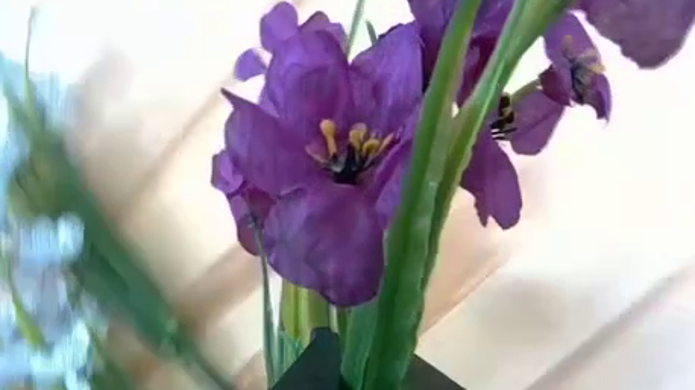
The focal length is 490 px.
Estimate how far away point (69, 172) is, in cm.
24.0
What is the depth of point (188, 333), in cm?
23.8
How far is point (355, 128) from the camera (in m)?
0.09
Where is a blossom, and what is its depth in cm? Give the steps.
Location: (311, 163)
Opposite edges: (286, 278), (333, 35)
Size in the image = √((333 - 286)² + (278 - 35)²) = 248 px
Actual size ≈ 4.6 cm
Depth = focal length · actual size / size in the image = 490 · 4.6 / 248 = 9.1 cm
